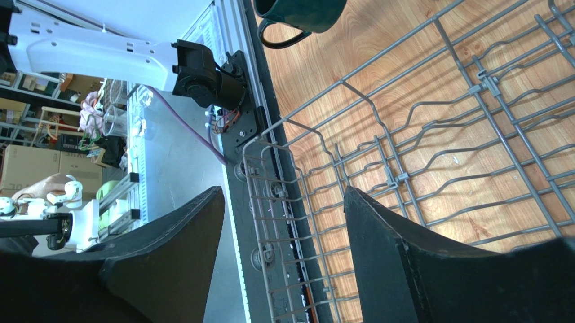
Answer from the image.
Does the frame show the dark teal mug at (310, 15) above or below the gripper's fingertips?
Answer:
Above.
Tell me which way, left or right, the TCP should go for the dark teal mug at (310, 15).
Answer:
Right.
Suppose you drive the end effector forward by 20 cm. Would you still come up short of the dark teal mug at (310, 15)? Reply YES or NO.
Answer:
YES.
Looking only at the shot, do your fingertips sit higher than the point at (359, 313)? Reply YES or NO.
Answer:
YES.
